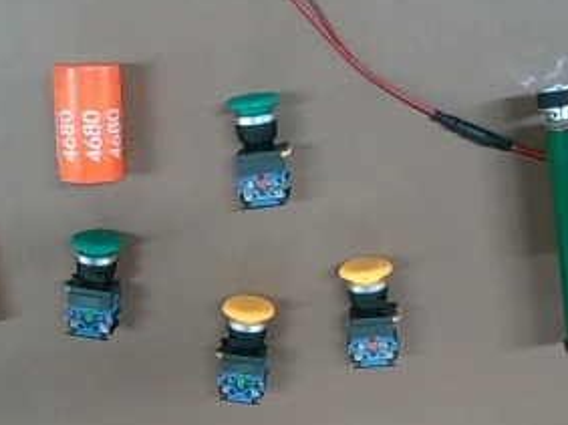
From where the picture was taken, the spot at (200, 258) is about 59.8 cm away.
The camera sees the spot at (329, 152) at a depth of 57.4 cm.
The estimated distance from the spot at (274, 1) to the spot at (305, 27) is 2.8 cm.
